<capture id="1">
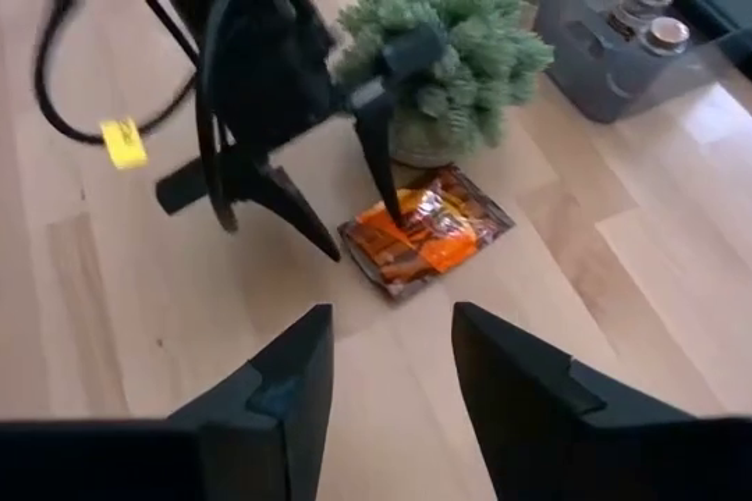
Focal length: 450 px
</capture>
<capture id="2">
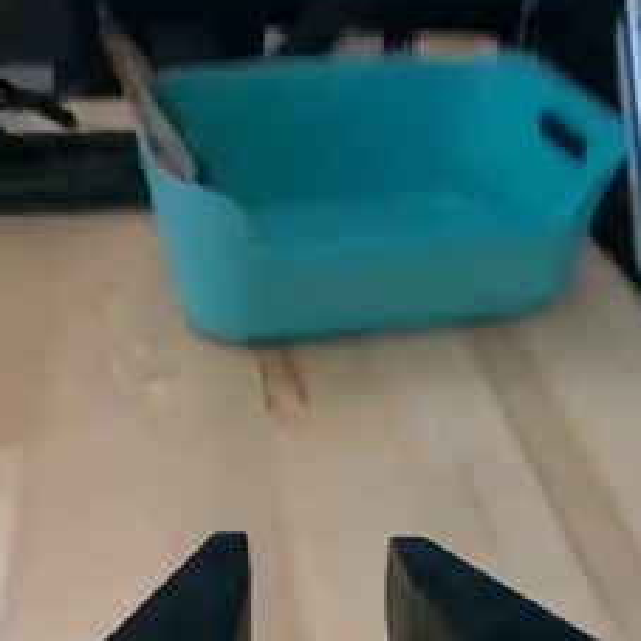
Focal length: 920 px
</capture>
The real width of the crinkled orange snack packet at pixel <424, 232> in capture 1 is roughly 7.6 cm.
